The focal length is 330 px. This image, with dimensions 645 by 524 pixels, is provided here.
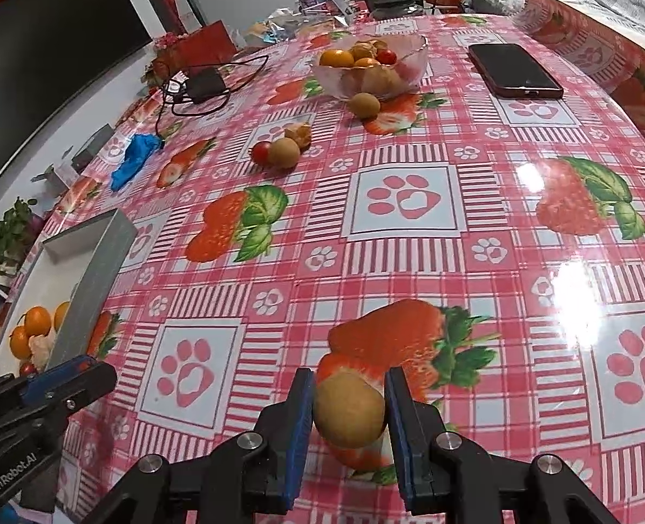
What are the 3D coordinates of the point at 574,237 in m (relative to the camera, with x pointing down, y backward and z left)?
(-0.018, -0.151, -0.144)

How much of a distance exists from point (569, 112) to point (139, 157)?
52.9 centimetres

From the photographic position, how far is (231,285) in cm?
21.1

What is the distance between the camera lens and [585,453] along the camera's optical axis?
8.8 centimetres

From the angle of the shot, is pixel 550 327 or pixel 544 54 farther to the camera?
pixel 544 54

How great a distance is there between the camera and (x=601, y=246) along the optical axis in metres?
0.141

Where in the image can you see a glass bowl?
[373,66]

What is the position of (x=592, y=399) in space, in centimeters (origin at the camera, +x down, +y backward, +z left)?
(5.8, -10.1, -11.8)

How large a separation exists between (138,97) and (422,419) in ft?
9.963

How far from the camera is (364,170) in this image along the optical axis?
0.238 m

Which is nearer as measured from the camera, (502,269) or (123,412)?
(502,269)

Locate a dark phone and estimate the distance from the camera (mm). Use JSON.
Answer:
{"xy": [514, 69], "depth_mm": 273}

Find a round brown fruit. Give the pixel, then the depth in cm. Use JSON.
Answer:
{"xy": [349, 409], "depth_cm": 9.6}

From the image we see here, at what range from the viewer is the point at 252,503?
0.057 m

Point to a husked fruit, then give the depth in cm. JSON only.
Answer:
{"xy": [284, 150], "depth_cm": 26.1}

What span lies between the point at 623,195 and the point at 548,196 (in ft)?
0.203

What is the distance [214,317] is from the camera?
200 mm

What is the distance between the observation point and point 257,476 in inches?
2.50

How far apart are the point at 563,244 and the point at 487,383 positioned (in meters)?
0.094

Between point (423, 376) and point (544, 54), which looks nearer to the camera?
point (423, 376)

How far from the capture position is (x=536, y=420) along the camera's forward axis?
0.107 meters
